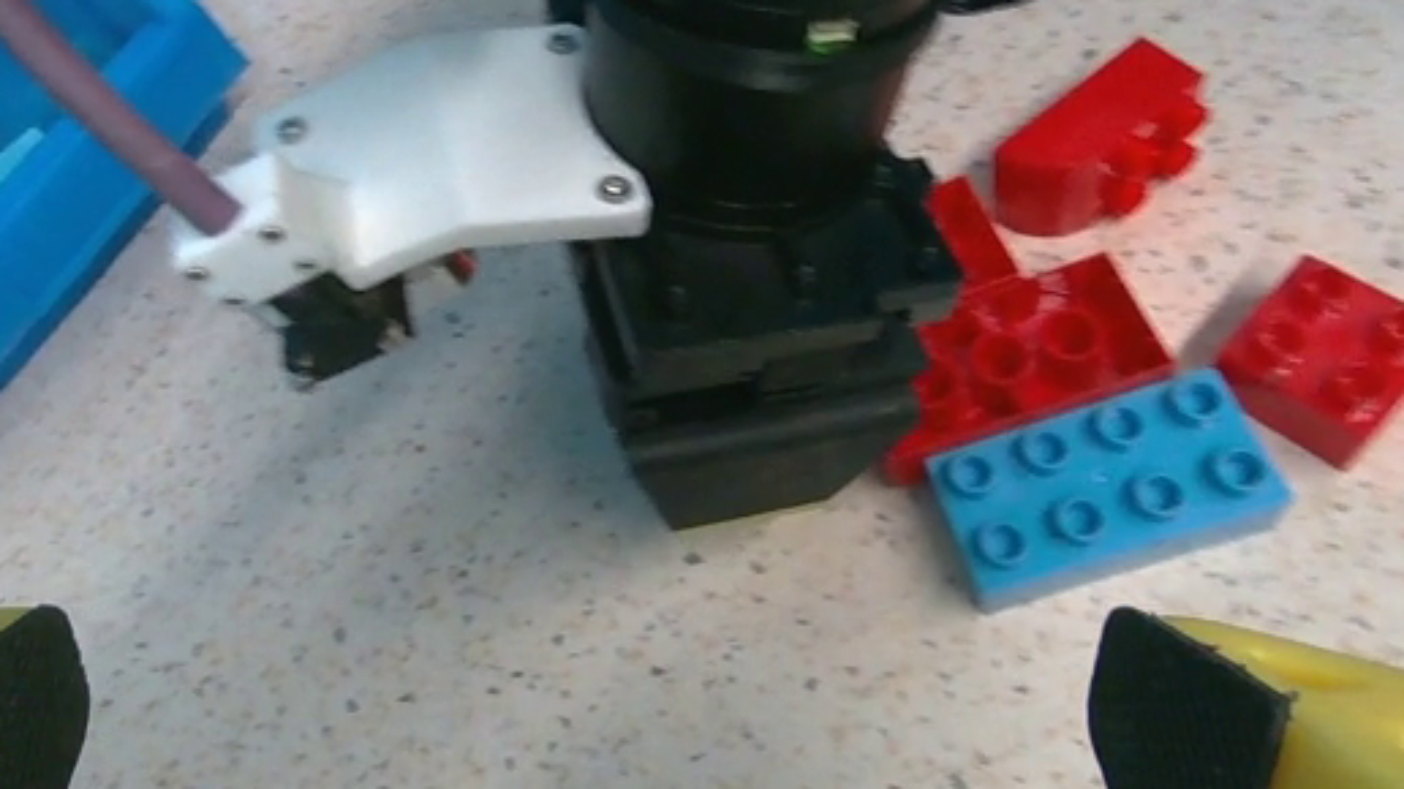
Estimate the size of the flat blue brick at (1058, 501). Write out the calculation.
Actual size ~ 6.5 cm
Edge pixels: (948, 536), (1260, 440)
Size in the image = sqrt((1260 - 948)**2 + (536 - 440)**2) = 326 px
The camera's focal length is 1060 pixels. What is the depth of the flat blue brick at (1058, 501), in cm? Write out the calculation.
Depth = focal length * actual size / size in the image = 1060 * 6.5 / 326 = 21.1 cm
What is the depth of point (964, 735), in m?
0.222
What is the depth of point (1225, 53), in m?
0.280
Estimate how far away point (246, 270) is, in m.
0.174
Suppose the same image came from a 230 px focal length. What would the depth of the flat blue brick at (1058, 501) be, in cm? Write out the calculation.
Depth = focal length * actual size / size in the image = 230 * 6.5 / 326 = 4.6 cm
